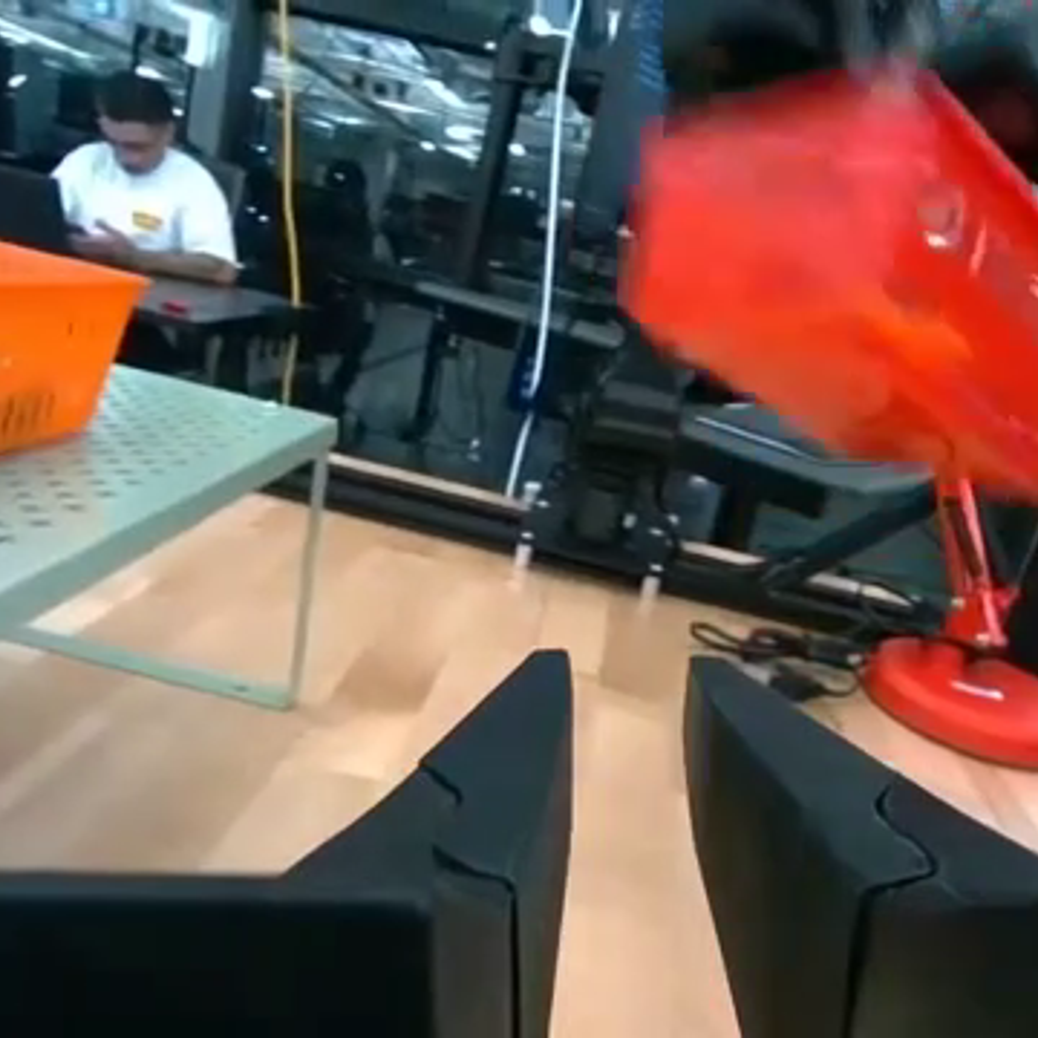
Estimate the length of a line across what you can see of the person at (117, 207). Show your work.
Physical span ≈ 40.3 cm
Edges: (71, 233), (200, 163)
Span in pixels = √((200 − 71)² + (233 − 163)²) = 147 px
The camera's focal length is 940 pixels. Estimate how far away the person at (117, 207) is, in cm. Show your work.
Depth = focal length × physical span / span in pixels = 940 × 40.3 / 147 = 257.7 cm
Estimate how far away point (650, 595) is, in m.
0.856
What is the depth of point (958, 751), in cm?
68.5
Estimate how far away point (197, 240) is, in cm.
260.8
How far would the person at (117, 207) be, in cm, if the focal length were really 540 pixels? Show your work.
Depth = focal length × physical span / span in pixels = 540 × 40.3 / 147 = 148.0 cm
